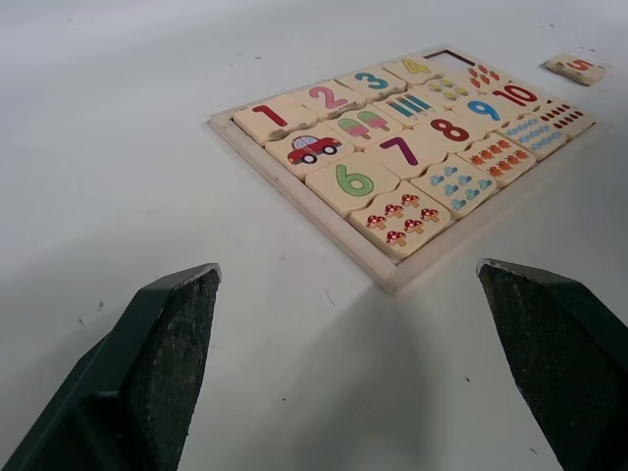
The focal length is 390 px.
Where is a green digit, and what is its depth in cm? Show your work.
Position in the image: (345, 181)
Opposite edges: (337, 175), (371, 191)
Size in pixels = √((371 - 337)² + (191 - 175)²) = 38 px
Actual size ≈ 1.7 cm
Depth = focal length × actual size / size in pixels = 390 × 1.7 / 38 = 17.4 cm
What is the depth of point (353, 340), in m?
0.123
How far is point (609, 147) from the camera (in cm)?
22.0
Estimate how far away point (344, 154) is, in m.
0.180
